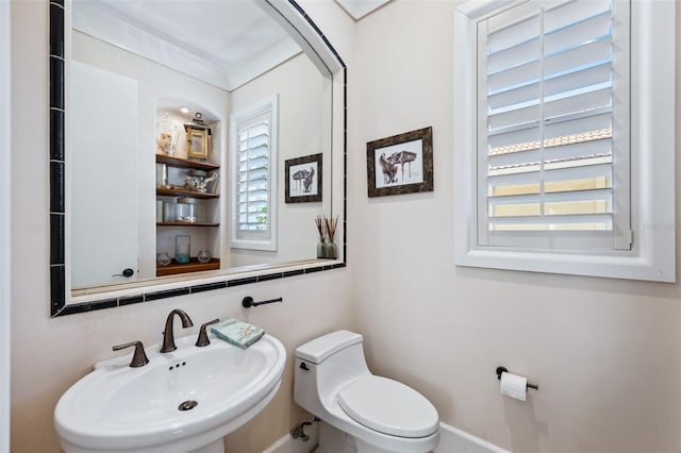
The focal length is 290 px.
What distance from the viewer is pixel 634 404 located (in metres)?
1.08

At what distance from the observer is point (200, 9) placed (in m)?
1.67

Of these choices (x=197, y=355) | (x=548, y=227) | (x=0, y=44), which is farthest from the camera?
(x=548, y=227)

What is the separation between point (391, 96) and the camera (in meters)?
1.73

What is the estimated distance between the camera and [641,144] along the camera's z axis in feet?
3.46

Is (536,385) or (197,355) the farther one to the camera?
(536,385)

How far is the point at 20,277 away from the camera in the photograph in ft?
2.58

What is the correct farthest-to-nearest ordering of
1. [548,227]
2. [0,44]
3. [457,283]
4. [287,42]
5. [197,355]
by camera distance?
[287,42] > [457,283] > [548,227] > [197,355] > [0,44]

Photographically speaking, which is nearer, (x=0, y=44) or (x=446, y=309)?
(x=0, y=44)

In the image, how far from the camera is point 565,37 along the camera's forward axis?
1.20 meters

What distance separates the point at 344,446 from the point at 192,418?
1140mm

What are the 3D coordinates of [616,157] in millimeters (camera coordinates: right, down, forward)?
(1067, -265, 1109)

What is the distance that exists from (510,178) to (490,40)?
2.22 feet

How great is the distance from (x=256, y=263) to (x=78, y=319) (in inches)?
33.5

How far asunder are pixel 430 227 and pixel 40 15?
166cm

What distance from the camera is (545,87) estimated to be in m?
1.25

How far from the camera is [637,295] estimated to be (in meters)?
1.07

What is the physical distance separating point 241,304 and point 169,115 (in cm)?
108

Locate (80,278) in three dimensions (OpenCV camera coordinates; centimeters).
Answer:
(-92, 18, 102)

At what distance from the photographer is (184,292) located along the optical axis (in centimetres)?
110

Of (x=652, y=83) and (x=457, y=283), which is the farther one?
(x=457, y=283)

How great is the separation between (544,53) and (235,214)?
1.80m

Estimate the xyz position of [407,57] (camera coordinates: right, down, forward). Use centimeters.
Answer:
(39, -98, 166)
